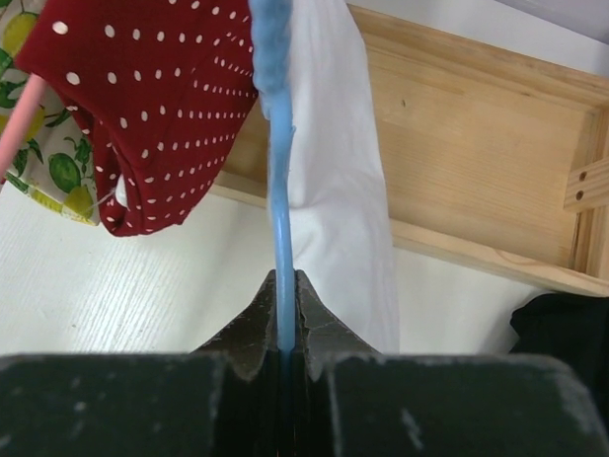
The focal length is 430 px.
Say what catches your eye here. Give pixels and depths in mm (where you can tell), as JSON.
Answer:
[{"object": "blue hanger", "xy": [274, 138]}, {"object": "white table", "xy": [23, 277], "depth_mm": 437}, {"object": "red dotted cloth", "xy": [161, 100]}, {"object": "rack", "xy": [487, 159], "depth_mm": 496}]

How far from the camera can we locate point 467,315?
1.539ft

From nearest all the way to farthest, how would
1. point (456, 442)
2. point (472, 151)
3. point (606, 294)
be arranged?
point (456, 442)
point (606, 294)
point (472, 151)

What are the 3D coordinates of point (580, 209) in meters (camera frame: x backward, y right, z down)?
(-0.480, 0.307, -0.021)

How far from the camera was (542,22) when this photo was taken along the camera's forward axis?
54.3cm

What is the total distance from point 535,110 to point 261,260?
1.210ft

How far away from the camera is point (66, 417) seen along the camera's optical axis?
1.22 inches

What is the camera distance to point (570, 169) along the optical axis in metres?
0.504

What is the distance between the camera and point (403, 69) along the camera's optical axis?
50.5cm

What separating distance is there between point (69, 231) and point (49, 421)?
1.572ft

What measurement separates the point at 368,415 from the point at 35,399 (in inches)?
1.00

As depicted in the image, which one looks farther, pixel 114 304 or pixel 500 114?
pixel 500 114

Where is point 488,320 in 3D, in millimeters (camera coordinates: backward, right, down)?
(-470, 200, 100)

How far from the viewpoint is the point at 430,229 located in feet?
1.560

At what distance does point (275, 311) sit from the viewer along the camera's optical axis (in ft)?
0.337

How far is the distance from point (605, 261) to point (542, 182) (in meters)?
0.109

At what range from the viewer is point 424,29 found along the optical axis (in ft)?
1.547

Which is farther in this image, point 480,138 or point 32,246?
point 480,138
